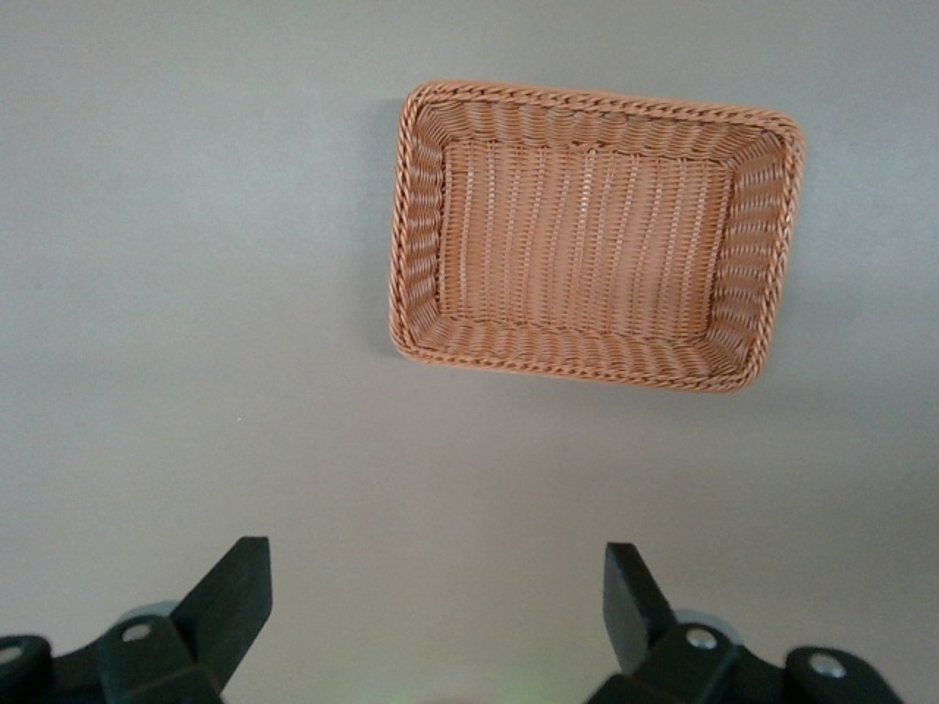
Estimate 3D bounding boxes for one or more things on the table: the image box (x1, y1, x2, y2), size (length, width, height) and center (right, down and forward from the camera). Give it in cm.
1. brown wicker basket: [390, 82, 804, 392]; [34.2, 24.3, 6.4]; [10.5, -10.1, 52.8] cm

